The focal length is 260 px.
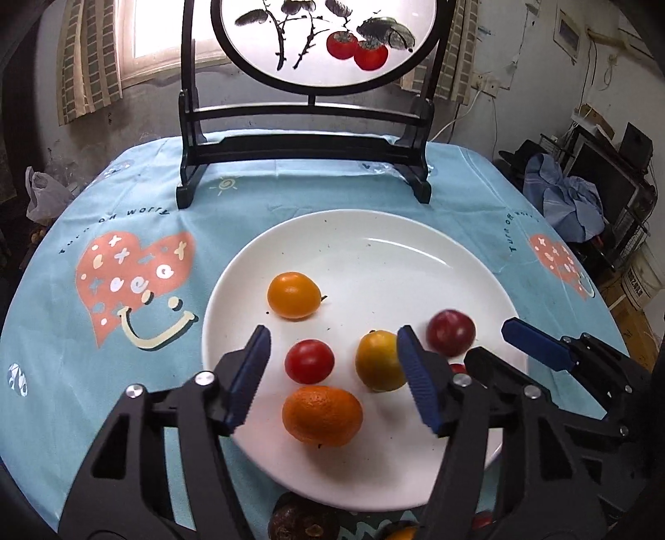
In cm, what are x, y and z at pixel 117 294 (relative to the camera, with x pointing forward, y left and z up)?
(17.8, 20.4, -2.9)

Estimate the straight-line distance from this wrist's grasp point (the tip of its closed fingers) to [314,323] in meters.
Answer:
0.068

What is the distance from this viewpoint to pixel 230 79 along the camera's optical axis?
682 millimetres

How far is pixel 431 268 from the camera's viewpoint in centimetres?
24.5

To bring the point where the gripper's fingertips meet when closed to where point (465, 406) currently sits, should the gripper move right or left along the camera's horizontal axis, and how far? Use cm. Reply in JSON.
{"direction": "right", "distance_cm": 4.0}

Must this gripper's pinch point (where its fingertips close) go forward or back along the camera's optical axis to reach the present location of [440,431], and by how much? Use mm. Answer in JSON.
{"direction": "back", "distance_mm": 71}

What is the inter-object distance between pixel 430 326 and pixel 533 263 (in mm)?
232

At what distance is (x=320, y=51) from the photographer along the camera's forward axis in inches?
9.52

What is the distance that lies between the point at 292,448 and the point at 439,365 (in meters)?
0.104

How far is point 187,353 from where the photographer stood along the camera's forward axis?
0.164 metres

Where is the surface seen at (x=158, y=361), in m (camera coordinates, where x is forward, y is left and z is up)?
(0.152, 0.134, -0.076)

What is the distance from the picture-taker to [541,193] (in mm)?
742

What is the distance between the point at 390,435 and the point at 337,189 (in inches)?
11.69

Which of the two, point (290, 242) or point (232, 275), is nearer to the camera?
point (232, 275)

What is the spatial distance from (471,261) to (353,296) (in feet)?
0.414

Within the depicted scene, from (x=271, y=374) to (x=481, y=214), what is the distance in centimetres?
36.1

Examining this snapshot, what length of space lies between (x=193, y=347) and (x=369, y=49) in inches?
14.75

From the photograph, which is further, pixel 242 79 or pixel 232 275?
pixel 242 79

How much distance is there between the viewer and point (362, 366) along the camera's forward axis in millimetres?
149

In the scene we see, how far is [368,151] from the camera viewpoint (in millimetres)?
360

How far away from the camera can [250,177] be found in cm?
33.6

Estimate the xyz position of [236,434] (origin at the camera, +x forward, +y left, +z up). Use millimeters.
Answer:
(107, 52, -92)

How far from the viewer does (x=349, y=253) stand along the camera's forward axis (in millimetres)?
249

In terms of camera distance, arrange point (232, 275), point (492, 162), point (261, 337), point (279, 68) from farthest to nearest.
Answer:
point (492, 162) > point (279, 68) > point (232, 275) > point (261, 337)

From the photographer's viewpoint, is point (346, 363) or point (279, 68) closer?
point (346, 363)

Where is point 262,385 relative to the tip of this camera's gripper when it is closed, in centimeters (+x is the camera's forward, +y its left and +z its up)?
(2.4, 4.7, -4.8)

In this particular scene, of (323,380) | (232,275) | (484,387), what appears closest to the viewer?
(484,387)
